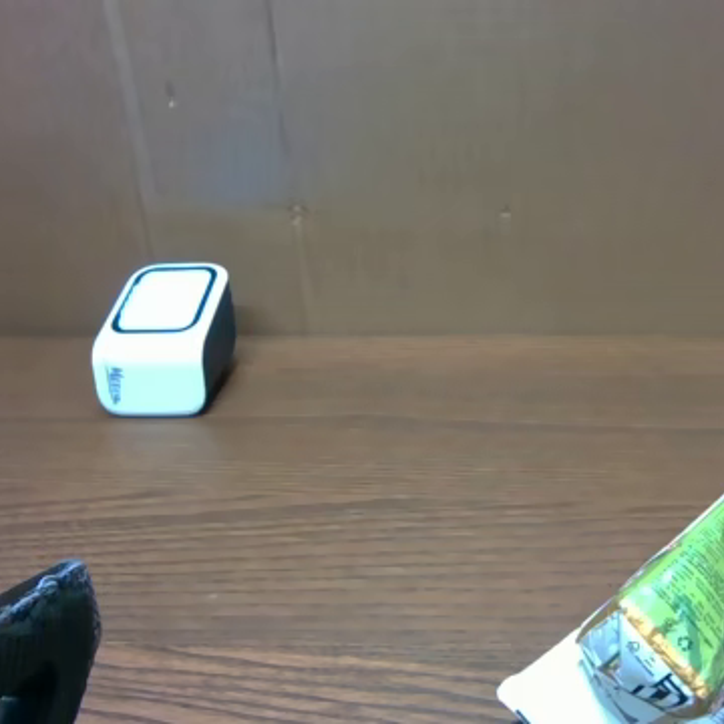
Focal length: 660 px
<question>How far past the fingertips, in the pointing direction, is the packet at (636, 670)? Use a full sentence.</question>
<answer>The approach-axis offset between the TCP and the packet at (636, 670) is 8.0 centimeters.</answer>
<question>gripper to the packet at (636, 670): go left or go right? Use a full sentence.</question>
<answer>From the hand's current position, the packet at (636, 670) is to the right.</answer>
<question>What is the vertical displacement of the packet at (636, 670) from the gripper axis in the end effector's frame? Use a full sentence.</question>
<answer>Relative to where the jaws point in the wrist view, the packet at (636, 670) is 11.0 centimeters down.</answer>
